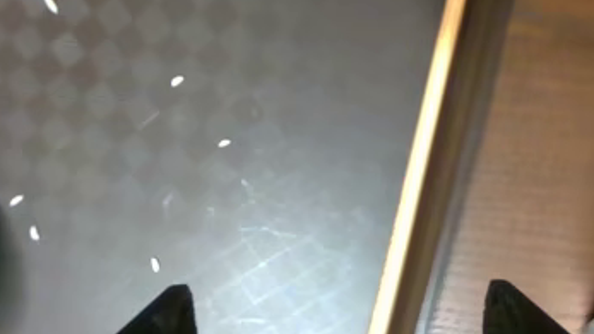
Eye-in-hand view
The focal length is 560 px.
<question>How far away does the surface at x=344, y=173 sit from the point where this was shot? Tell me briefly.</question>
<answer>Roughly 22.1 cm from the viewpoint.</answer>
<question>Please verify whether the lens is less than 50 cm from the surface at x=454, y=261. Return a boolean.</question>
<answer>true</answer>
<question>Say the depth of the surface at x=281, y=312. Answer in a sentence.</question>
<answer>The depth is 23.9 cm.</answer>
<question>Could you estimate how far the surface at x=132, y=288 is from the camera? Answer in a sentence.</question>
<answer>That's 25.1 cm.</answer>
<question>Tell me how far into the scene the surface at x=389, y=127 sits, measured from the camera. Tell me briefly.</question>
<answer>Maybe 21.4 cm.</answer>
